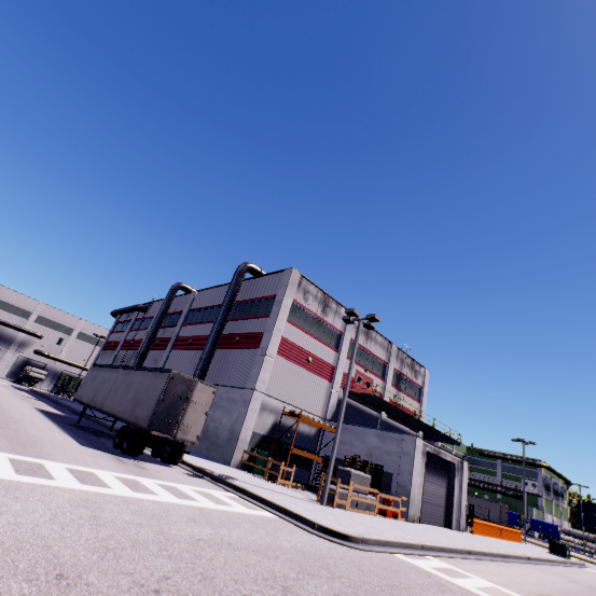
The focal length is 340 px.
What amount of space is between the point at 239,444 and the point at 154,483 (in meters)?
11.9

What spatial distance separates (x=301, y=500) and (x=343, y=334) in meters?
17.2

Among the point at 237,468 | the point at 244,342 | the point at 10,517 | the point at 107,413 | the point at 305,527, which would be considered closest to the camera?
the point at 10,517

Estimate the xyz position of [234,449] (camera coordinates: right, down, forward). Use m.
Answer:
(-4.09, 9.88, 22.71)

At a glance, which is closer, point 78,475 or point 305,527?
point 78,475

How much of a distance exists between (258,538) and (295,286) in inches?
809

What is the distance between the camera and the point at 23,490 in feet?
23.1

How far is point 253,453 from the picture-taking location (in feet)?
73.4

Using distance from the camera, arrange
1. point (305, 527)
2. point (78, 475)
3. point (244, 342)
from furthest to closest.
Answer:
point (244, 342), point (305, 527), point (78, 475)

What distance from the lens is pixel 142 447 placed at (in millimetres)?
16109

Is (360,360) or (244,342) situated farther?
(360,360)

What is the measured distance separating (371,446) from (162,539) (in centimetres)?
2115

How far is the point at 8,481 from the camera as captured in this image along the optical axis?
24.2 ft

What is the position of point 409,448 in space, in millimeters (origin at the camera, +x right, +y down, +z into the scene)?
(7369, 10078, 23218)

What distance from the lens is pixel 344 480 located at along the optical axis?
18.7 meters

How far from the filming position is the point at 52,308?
71468 millimetres

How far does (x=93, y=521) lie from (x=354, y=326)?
93.2 ft

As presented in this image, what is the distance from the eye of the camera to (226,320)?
2946cm

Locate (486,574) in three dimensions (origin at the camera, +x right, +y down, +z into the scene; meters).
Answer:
(7.09, 10.44, 13.33)

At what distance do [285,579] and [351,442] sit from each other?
836 inches

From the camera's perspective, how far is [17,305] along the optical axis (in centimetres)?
6765

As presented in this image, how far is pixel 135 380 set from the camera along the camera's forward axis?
1932cm

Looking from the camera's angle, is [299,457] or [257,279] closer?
[299,457]
